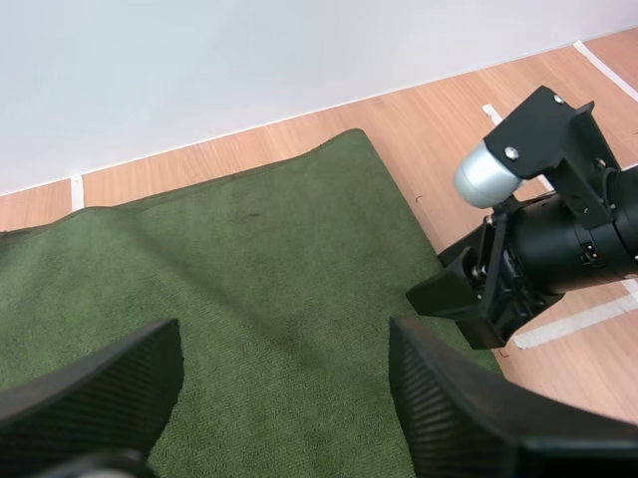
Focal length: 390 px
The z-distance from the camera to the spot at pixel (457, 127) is 41.9 centimetres.
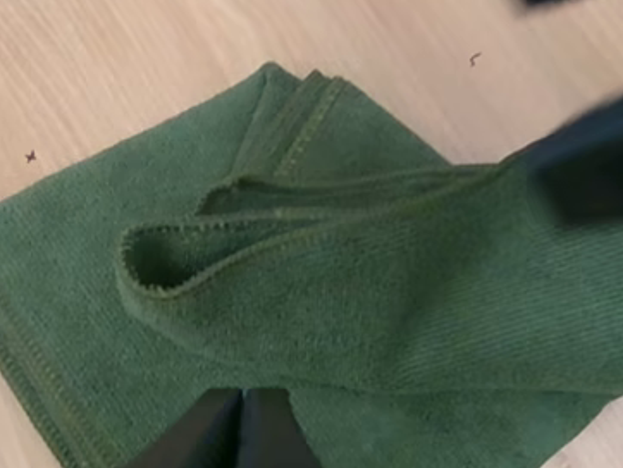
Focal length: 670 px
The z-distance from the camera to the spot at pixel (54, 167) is 28.3 centimetres.
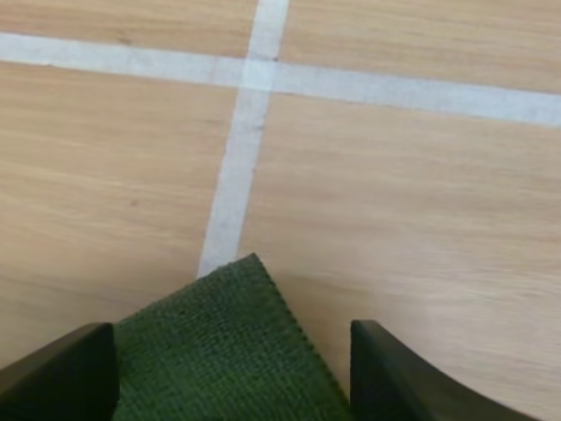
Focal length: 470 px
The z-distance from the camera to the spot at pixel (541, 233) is 15.1 centimetres.
